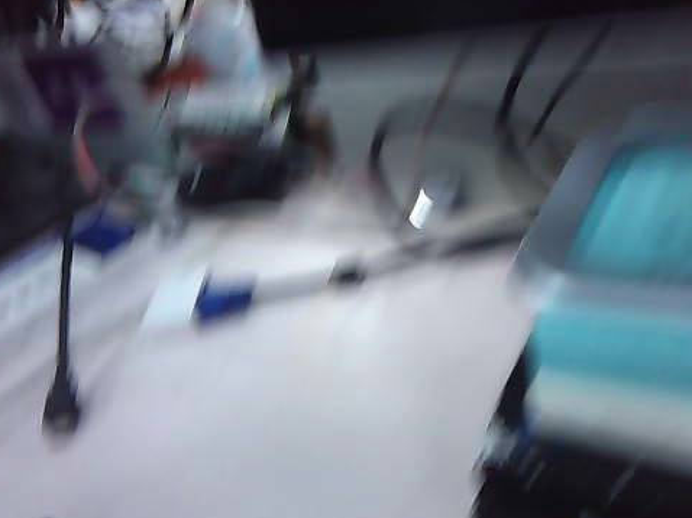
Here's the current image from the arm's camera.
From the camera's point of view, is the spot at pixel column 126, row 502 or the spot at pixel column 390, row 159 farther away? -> The spot at pixel column 390, row 159.
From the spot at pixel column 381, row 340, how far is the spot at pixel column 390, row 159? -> About 175 millimetres.
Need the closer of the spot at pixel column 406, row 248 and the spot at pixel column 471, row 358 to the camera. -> The spot at pixel column 471, row 358.
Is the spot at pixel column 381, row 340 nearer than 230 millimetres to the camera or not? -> No.
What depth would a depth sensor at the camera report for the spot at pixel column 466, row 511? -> About 299 millimetres.
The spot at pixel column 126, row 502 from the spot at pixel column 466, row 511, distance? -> About 182 millimetres.
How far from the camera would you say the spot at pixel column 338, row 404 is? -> About 378 millimetres.
